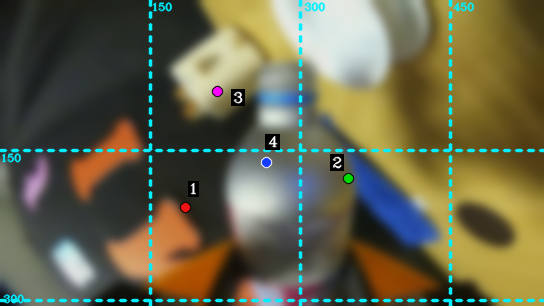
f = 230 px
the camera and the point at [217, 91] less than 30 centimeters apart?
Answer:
no
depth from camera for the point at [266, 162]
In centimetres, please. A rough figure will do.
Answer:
9 centimeters
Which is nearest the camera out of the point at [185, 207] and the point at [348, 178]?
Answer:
the point at [348, 178]
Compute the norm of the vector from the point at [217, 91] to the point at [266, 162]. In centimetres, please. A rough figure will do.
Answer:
32 centimeters
